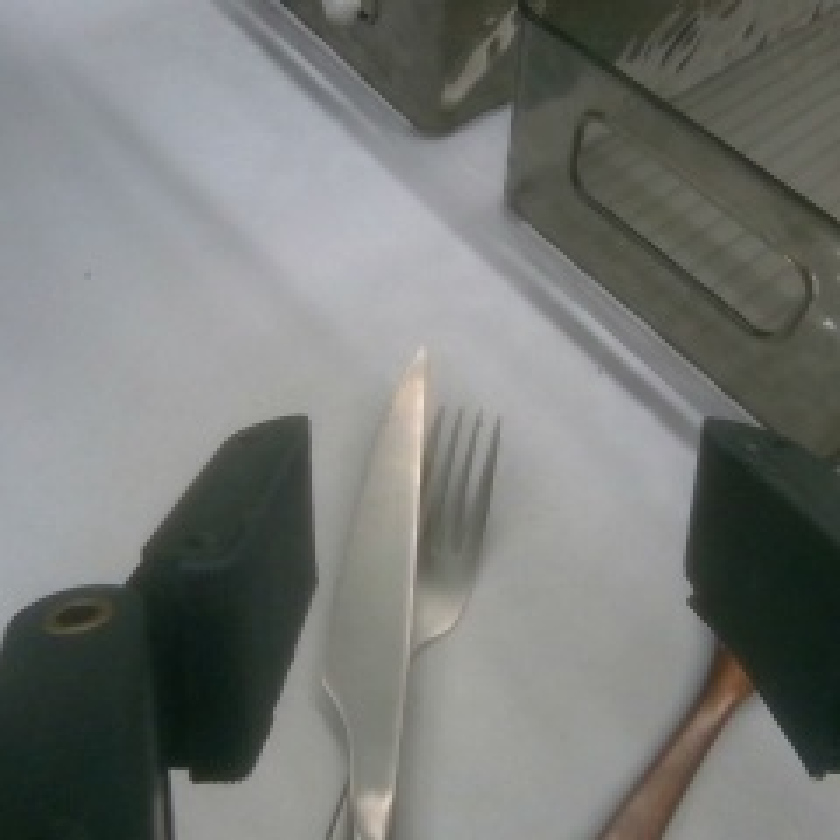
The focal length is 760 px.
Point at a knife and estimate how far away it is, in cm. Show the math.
Position in the image: (376, 582)
Edges: (337, 589), (410, 597)
Apparent size = √((410 − 337)² + (597 − 589)²) = 73 px
True size ≈ 1.9 cm
Depth = focal length × true size / apparent size = 760 × 1.9 / 73 = 19.8 cm
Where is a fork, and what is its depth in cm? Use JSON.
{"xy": [456, 491], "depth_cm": 22.2}
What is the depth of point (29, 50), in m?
0.332
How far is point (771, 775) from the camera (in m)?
0.185
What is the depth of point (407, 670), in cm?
18.5
